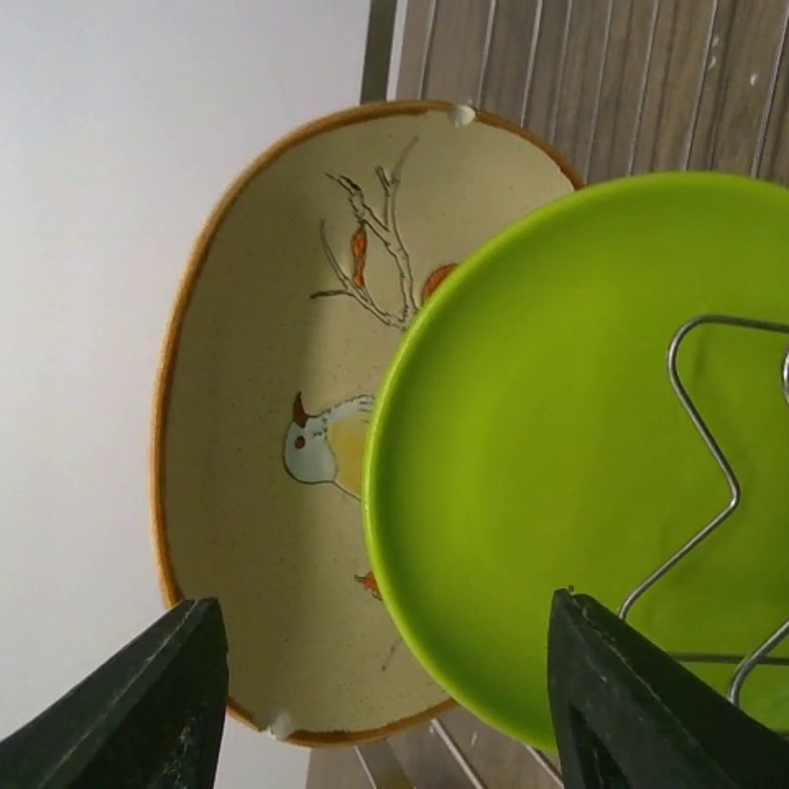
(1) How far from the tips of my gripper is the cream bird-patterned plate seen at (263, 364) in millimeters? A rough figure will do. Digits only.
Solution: 95
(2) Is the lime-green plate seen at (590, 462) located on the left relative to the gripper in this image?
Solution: No
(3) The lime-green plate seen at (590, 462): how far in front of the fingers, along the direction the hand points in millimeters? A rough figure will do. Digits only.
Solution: 72
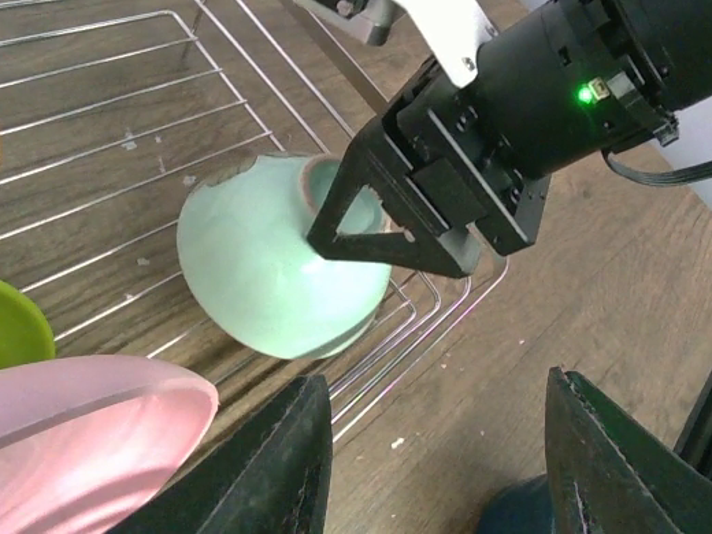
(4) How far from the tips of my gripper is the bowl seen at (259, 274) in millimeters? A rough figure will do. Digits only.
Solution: 171
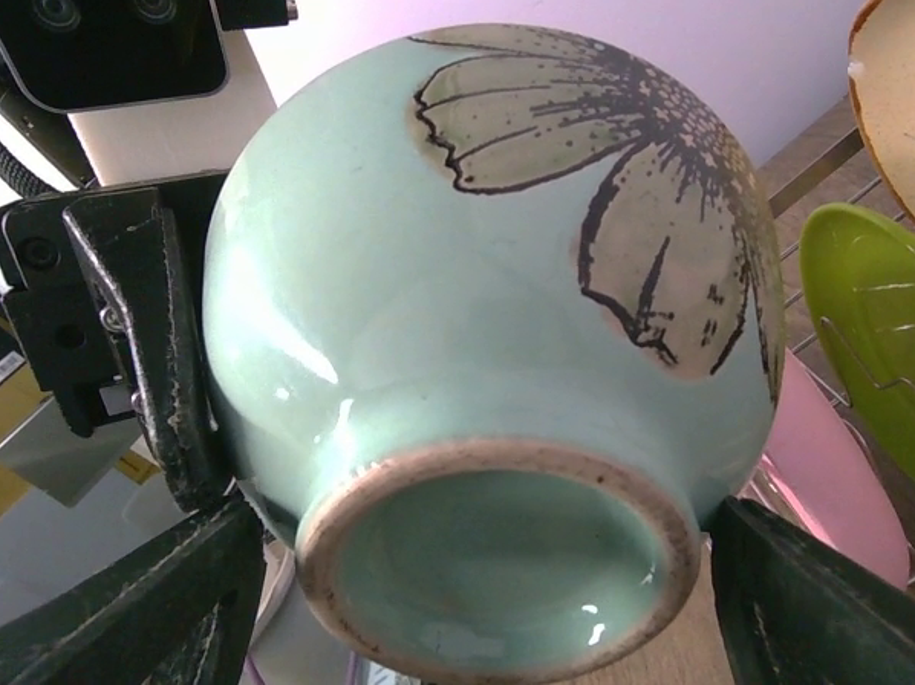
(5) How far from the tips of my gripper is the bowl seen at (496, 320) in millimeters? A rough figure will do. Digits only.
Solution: 40
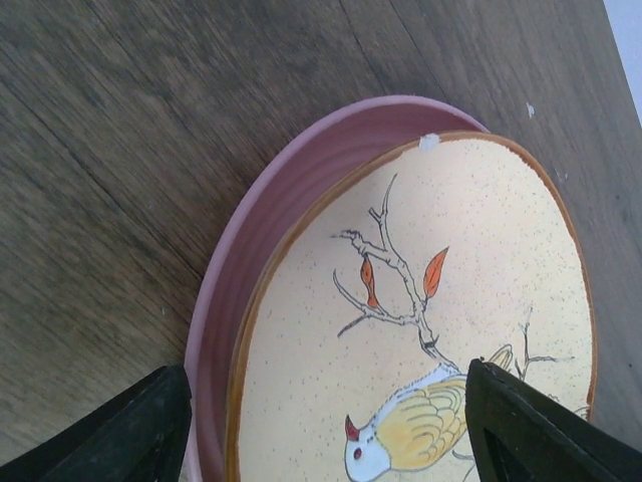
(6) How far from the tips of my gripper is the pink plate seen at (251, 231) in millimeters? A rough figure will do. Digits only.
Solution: 56
